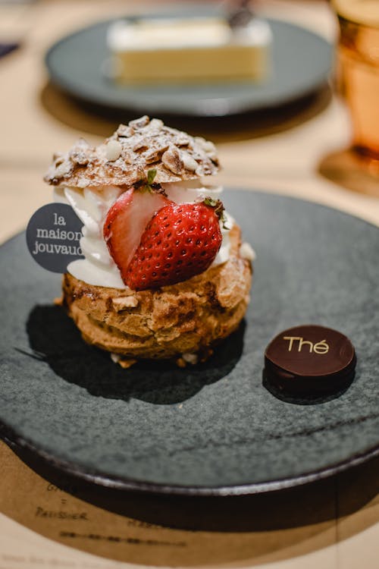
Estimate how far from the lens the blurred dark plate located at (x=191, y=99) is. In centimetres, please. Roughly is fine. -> 62
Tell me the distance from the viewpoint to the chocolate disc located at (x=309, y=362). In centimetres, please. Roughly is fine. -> 39
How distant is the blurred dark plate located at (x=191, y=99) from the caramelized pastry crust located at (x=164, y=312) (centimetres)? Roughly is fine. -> 26
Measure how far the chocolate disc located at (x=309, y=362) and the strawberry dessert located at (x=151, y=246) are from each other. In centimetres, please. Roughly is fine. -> 7
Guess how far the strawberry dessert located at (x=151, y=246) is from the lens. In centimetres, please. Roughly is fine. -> 38
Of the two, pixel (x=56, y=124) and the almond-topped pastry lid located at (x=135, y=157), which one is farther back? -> pixel (x=56, y=124)
